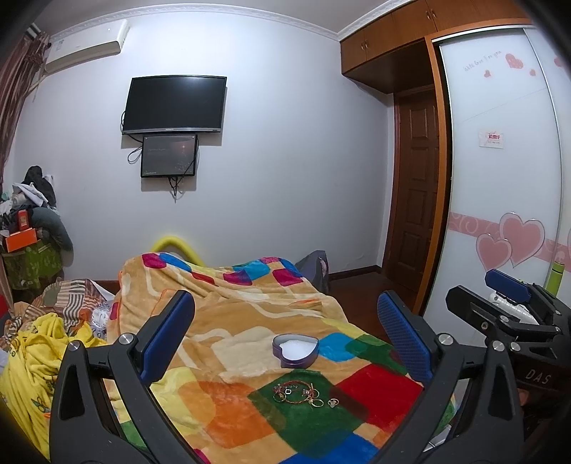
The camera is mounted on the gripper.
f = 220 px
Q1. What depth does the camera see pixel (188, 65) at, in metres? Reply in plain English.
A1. The camera is 1.2 m from pixel (188, 65).

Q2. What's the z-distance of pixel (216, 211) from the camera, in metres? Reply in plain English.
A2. About 1.5 m from the camera.

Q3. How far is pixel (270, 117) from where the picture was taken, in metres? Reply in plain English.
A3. Roughly 1.5 m from the viewpoint.

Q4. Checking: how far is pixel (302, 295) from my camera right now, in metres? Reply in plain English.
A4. That's 0.8 m.

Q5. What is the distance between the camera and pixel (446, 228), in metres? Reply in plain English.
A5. About 1.0 m from the camera.

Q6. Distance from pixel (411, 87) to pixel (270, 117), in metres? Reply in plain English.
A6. About 1.5 m.

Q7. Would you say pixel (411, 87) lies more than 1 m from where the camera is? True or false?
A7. true

